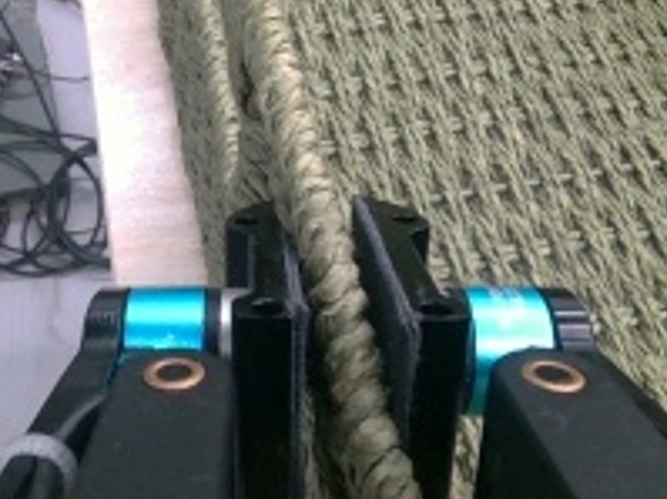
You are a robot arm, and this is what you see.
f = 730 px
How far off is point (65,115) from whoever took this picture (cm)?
99.7 centimetres
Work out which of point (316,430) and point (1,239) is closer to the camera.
point (316,430)
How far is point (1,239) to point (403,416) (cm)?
94.1 centimetres
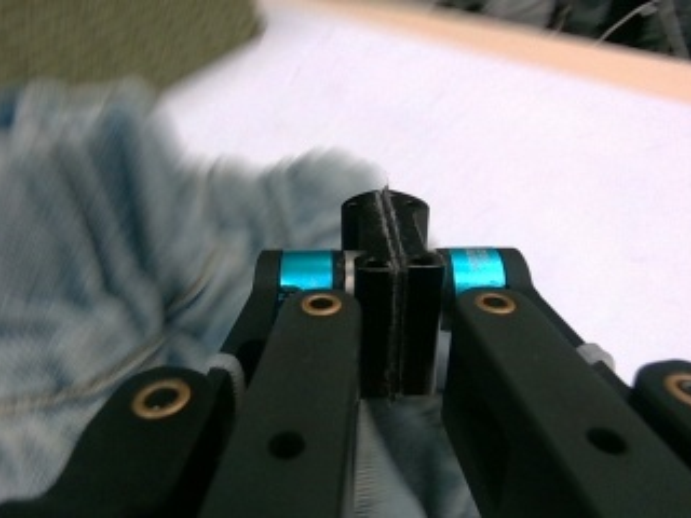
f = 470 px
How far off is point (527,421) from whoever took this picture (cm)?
5.6 centimetres
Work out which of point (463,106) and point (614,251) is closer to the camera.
point (614,251)
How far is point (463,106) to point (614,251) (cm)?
13.2 centimetres
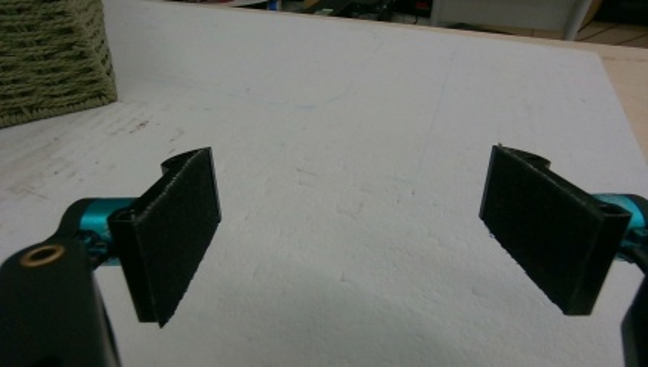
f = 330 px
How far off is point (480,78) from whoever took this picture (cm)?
27.4 centimetres
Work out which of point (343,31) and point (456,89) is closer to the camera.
point (456,89)
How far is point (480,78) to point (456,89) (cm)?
3.1 centimetres
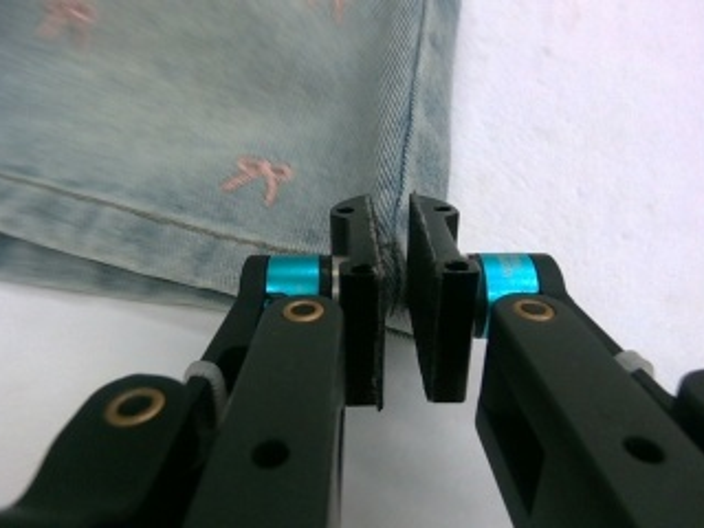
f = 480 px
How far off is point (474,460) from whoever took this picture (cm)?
11.0 centimetres
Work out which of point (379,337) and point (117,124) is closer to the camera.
point (379,337)
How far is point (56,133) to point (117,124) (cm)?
1.8 centimetres
